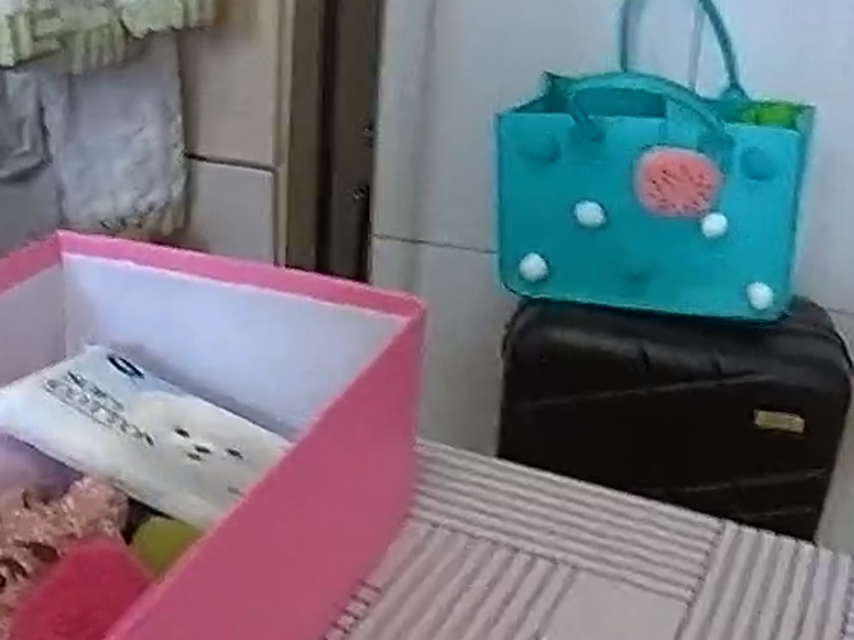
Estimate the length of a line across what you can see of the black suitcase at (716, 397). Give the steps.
Actual size ≈ 33.3 cm
Edge pixels: (505, 345), (842, 429)
Apparent size = √((842 − 505)² + (429 − 345)²) = 347 px
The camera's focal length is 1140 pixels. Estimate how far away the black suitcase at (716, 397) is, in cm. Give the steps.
Distance = focal length × actual size / apparent size = 1140 × 33.3 / 347 = 109.4 cm
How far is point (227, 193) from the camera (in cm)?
141.0
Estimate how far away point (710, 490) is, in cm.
108.8
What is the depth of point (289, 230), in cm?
144.3
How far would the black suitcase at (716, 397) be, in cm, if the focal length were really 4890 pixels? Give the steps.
Distance = focal length × actual size / apparent size = 4890 × 33.3 / 347 = 469.3 cm
